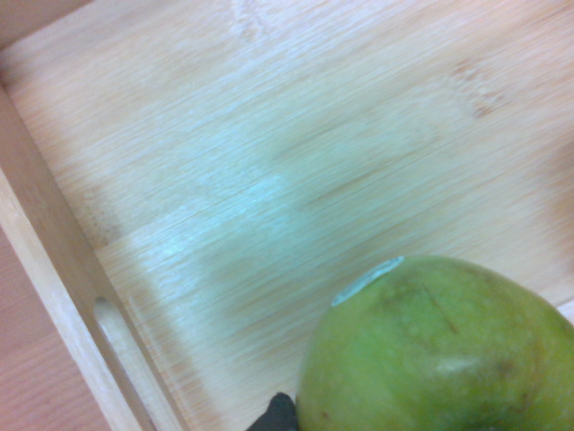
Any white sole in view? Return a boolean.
False
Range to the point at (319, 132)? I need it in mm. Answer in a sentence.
The point at (319, 132) sits about 188 mm away.
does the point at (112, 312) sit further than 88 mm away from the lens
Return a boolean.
True
